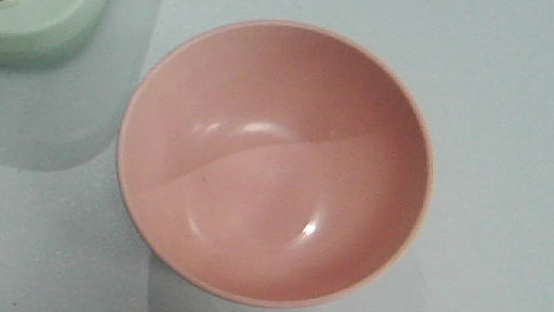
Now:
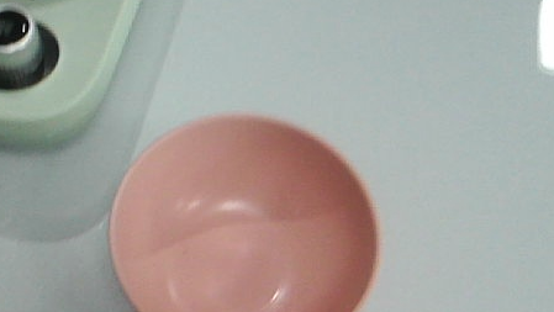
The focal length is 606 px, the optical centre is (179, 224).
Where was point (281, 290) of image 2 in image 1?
[315, 221]
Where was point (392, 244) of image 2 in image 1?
[439, 167]
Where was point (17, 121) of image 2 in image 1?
[7, 32]
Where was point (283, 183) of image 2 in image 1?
[316, 99]
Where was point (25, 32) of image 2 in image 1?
out of view
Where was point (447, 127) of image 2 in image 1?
[505, 28]
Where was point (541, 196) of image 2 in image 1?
out of view
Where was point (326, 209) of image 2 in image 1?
[367, 128]
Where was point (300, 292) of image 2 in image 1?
[335, 225]
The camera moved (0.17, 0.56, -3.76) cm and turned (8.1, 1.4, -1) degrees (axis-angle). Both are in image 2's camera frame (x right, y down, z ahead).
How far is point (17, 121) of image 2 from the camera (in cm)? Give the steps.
In image 1: (7, 32)
Lens distortion: small
Corrected for the turn = (7, 32) rotated by (-8.1, -1.4, 1) degrees = (0, 119)
Shift in x = 0 - 17 = -17 px
Pixels from centre = 0 - 179 = -179 px
Depth = (focal length × move right - pixels from centre × move ahead) / shift = (606 × 0.17 - (-179) × (-3.76)) / (-17) = (103.02 - 673.04) / (-17) = -570.02 / (-17) = 33.5 cm
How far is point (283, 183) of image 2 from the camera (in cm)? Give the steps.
In image 1: (316, 99)
Lens distortion: small
Corrected for the turn = (316, 99) rotated by (-8.1, -1.4, 1) degrees = (299, 189)
Shift in x = 299 - 283 = 16 px
Pixels from centre = 299 - 179 = 120 px
Depth = (focal length × move right - pixels from centre × move ahead) / shift = (606 × 0.17 - 120 × (-3.76)) / 16 = (103.02 - (-451.2)) / 16 = 554.22 / 16 = 34.6 cm
